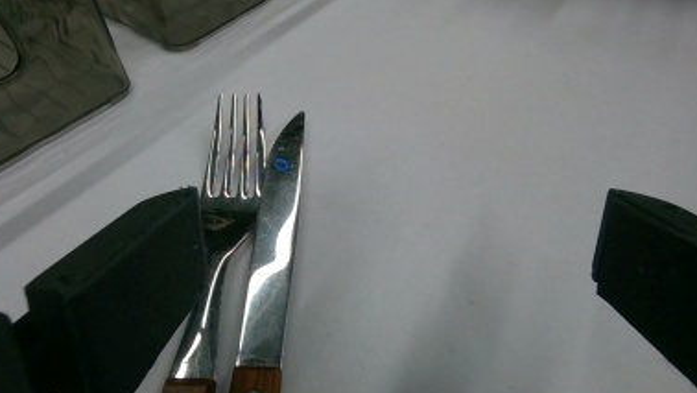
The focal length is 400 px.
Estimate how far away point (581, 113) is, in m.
0.21
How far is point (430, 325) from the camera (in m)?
0.13
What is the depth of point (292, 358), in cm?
12.1
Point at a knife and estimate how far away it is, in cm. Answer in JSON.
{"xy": [271, 248], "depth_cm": 13.8}
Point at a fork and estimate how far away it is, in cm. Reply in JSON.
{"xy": [231, 194], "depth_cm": 15.4}
